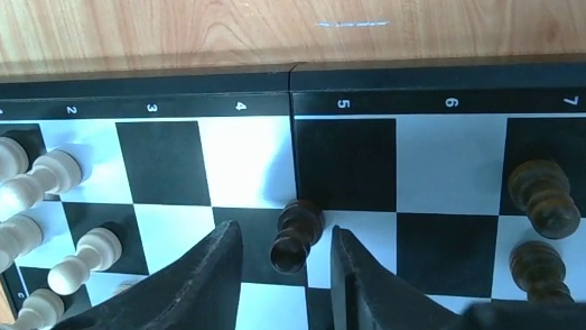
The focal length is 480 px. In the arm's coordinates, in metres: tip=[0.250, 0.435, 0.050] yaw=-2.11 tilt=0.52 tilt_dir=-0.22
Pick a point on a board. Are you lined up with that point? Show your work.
Board: pixel (396, 145)
Going straight down, the gripper lands at: (284, 235)
Offset right in the image ≈ 0.033 m
Offset up in the image ≈ 0.025 m
Image right, in the arm's axes = (cos(yaw), sin(yaw)) = (cos(-2.11), sin(-2.11)) = (-0.513, -0.858)
Image up, in the arm's axes = (-sin(yaw), cos(yaw)) = (0.858, -0.513)
Move = offset right × image right + offset up × image up = 0.033 × (-0.513, -0.858) + 0.025 × (0.858, -0.513) = (0.005, -0.041) m
Goal = tip + move = (0.250, 0.435) + (0.005, -0.041) = (0.255, 0.394) m
Distance to move = √(0.005² + (-0.041)²) = 0.041 m
Lined up (within 0.02 m)? 0.041 ≥ 0.02, so no
